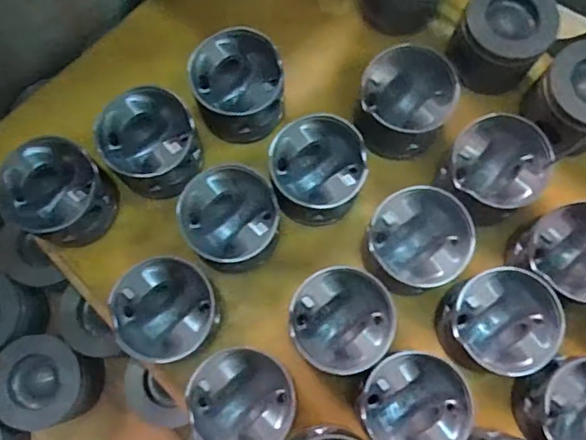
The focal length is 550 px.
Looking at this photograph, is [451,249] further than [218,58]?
No

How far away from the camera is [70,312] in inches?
21.87

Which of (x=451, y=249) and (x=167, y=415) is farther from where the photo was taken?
(x=167, y=415)

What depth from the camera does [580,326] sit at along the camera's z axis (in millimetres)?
538

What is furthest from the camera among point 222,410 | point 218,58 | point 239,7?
point 239,7

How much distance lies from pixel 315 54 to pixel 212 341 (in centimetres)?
31.9

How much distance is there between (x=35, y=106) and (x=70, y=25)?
0.319ft

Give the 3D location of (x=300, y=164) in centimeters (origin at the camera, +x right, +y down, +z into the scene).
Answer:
(0.8, -5.4, 54.1)

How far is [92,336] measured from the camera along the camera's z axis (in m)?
0.558

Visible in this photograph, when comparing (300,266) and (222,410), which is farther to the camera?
(300,266)

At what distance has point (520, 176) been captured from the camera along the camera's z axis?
49.6 centimetres

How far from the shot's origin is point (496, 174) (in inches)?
21.31

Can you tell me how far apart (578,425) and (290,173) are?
343 mm

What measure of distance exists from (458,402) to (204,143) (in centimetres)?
35.2

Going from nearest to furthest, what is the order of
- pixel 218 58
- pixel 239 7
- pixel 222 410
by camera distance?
pixel 222 410, pixel 218 58, pixel 239 7

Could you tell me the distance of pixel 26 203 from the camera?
20.61 inches

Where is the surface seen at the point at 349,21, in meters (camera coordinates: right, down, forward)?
(0.062, -0.217, 0.606)

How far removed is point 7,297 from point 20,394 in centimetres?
9.8

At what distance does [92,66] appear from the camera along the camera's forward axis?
0.618 m

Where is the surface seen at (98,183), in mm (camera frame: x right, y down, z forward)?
(-183, -35, 518)

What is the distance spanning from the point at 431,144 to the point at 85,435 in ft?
1.566

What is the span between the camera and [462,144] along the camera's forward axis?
0.506 meters

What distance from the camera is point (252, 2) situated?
1.950 feet
